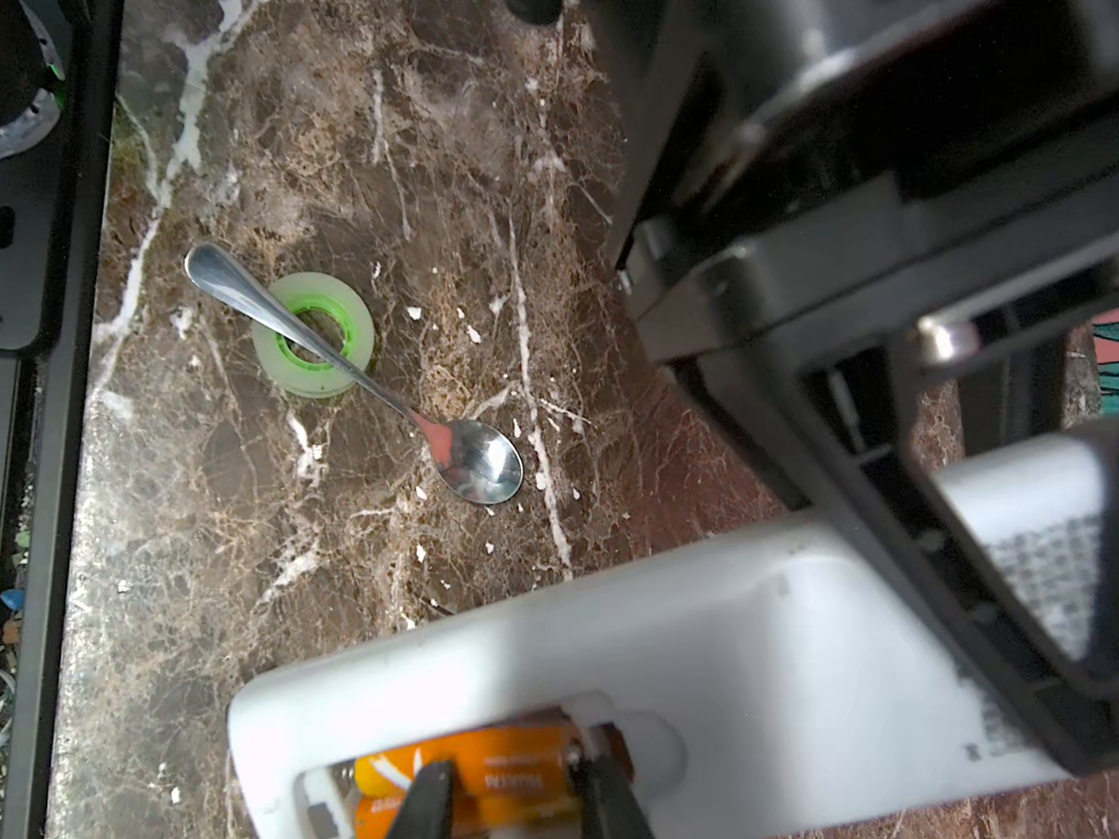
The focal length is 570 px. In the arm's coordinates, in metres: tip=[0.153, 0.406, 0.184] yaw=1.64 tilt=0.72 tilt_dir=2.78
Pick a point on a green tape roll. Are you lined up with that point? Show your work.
Green tape roll: at (312, 292)
Going straight down, the gripper lands at: (505, 791)
Offset right in the picture ≈ -0.034 m
Offset up in the picture ≈ 0.149 m
Picture right, in the arm's axes = (cos(yaw), sin(yaw)) = (cos(1.64), sin(1.64)) = (-0.069, 0.998)
Picture up, in the arm's axes = (-sin(yaw), cos(yaw)) = (-0.998, -0.069)
Move = offset right × picture right + offset up × picture up = -0.034 × (-0.069, 0.998) + 0.149 × (-0.998, -0.069) = (-0.146, -0.044) m
New position = tip + move = (0.153, 0.406) + (-0.146, -0.044) = (0.007, 0.362) m
Length of the move = √((-0.146)² + (-0.044)²) = 0.152 m
Lined up (within 0.02 m)? 0.152 ≥ 0.02, so no
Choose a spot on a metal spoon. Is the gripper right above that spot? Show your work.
Metal spoon: at (476, 457)
Going straight down, the gripper lands at: (505, 791)
Offset right in the picture ≈ 0.040 m, after correcting for the viewing angle (in raw pixels, the point is left of the landing spot)
Offset up in the picture ≈ 0.081 m
Picture right, in the arm's axes = (cos(yaw), sin(yaw)) = (cos(1.64), sin(1.64)) = (-0.069, 0.998)
Picture up, in the arm's axes = (-sin(yaw), cos(yaw)) = (-0.998, -0.069)
Move = offset right × picture right + offset up × picture up = 0.040 × (-0.069, 0.998) + 0.081 × (-0.998, -0.069) = (-0.084, 0.034) m
New position = tip + move = (0.153, 0.406) + (-0.084, 0.034) = (0.069, 0.440) m
Length of the move = √((-0.084)² + 0.034²) = 0.091 m
Lined up (within 0.02 m)? 0.091 ≥ 0.02, so no
